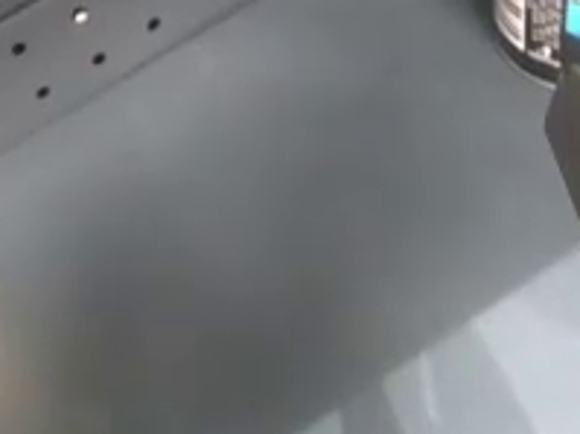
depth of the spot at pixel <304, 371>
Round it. Around 30 centimetres.
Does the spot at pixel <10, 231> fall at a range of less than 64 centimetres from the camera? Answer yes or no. yes
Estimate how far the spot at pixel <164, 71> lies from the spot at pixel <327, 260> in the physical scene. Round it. That's roughly 10 centimetres.
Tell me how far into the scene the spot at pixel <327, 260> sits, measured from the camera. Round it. Looks like 32 centimetres.
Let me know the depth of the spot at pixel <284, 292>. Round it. Approximately 31 centimetres.
